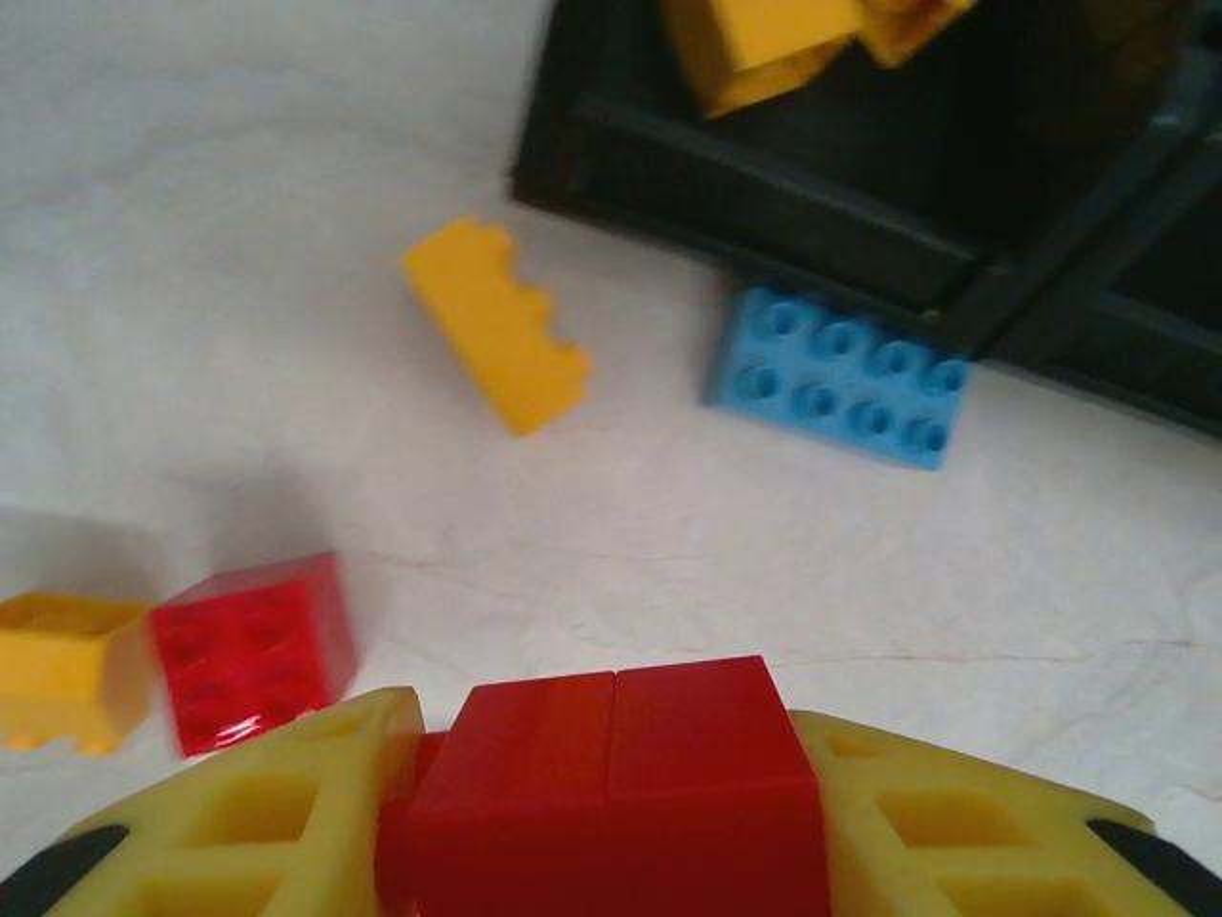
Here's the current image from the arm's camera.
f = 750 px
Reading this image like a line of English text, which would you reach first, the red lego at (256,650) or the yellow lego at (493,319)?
the red lego
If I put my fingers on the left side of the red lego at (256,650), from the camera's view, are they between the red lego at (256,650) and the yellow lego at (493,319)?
no
